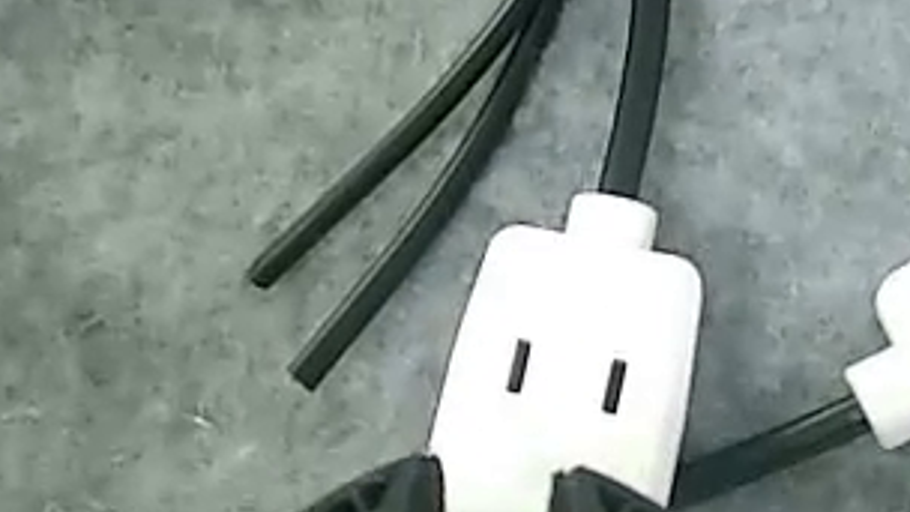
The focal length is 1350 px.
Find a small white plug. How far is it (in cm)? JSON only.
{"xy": [570, 372], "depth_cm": 15.7}
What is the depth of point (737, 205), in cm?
18.8
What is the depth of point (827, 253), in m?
0.186
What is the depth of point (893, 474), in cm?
18.1
